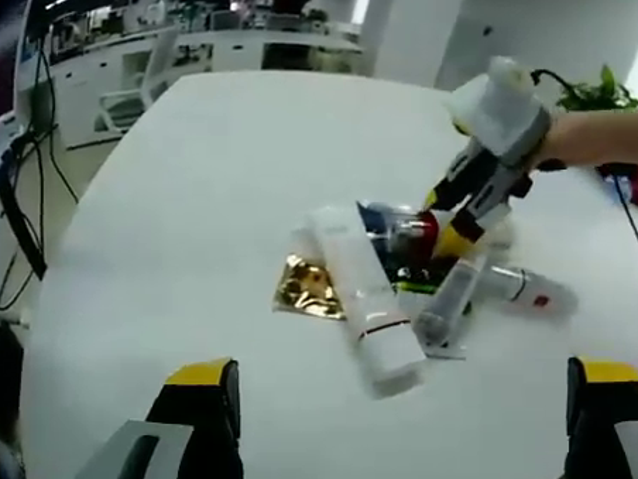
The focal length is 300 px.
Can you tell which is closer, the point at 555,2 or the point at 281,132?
the point at 281,132

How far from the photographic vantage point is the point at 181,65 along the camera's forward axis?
3915 mm

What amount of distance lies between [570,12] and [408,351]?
9.920 feet

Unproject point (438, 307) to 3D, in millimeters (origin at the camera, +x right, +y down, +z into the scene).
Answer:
(90, 53, 214)

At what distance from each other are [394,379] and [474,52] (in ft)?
11.413

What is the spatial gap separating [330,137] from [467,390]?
0.451 metres

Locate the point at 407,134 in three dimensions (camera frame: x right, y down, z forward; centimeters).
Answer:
(17.6, -21.8, 57.5)

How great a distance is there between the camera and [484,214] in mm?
235

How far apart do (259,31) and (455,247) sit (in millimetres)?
3069

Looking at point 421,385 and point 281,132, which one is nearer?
point 421,385

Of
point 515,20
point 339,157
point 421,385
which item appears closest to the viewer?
point 421,385

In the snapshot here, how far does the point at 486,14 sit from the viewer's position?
85.08 inches

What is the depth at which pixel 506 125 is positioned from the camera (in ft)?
0.624

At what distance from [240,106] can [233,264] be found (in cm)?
46.3

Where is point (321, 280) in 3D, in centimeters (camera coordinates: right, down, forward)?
(0.1, 3.7, 27.1)

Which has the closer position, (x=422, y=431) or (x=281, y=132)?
(x=422, y=431)

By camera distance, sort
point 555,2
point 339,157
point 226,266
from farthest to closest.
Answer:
point 555,2 → point 339,157 → point 226,266

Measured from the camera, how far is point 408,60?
238.9cm

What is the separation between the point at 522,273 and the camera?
25.4cm

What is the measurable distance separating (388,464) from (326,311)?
13.2 centimetres

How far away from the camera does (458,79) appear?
2812mm

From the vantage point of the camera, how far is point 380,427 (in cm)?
17.5

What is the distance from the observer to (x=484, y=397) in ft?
0.613
